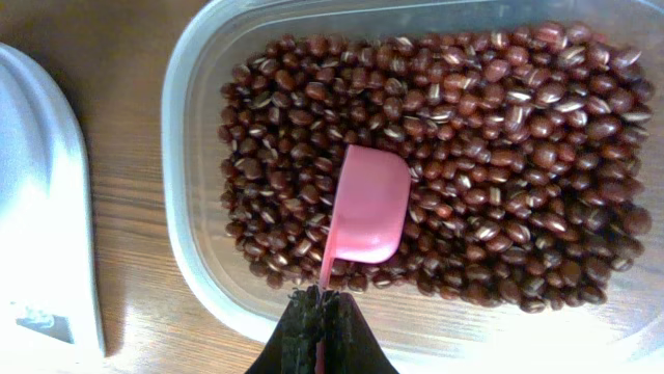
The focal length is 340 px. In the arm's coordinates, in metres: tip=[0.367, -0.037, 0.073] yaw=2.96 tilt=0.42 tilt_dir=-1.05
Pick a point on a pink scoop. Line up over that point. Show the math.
Pink scoop: pixel (375, 180)
Where the gripper would land: (355, 266)
Offset right in the picture ~ 0.008 m
Offset up in the picture ~ 0.034 m
Picture right, in the arm's axes = (cos(yaw), sin(yaw)) = (cos(2.96), sin(2.96)) = (-0.984, 0.181)
Picture up, in the arm's axes = (-sin(yaw), cos(yaw)) = (-0.181, -0.984)
Move = offset right * picture right + offset up * picture up = 0.008 * (-0.984, 0.181) + 0.034 * (-0.181, -0.984) = (-0.014, -0.032) m
New position = tip + move = (0.367, -0.037) + (-0.014, -0.032) = (0.353, -0.069) m
Length of the move = sqrt((-0.014)**2 + (-0.032)**2) = 0.035 m
Lined up before the move (within 0.02 m)? 0.035 >= 0.02, so no
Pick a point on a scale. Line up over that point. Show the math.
Scale: pixel (49, 305)
Where the gripper would land: (355, 266)
Offset right in the picture ~ -0.218 m
Offset up in the picture ~ -0.061 m
Picture right, in the arm's axes = (cos(yaw), sin(yaw)) = (cos(2.96), sin(2.96)) = (-0.984, 0.181)
Picture up, in the arm's axes = (-sin(yaw), cos(yaw)) = (-0.181, -0.984)
Move = offset right * picture right + offset up * picture up = -0.218 * (-0.984, 0.181) + (-0.061) * (-0.181, -0.984) = (0.226, 0.021) m
New position = tip + move = (0.367, -0.037) + (0.226, 0.021) = (0.593, -0.016) m
Length of the move = sqrt(0.226**2 + 0.021**2) = 0.227 m
Lined up before the move (within 0.02 m)? 0.227 >= 0.02, so no
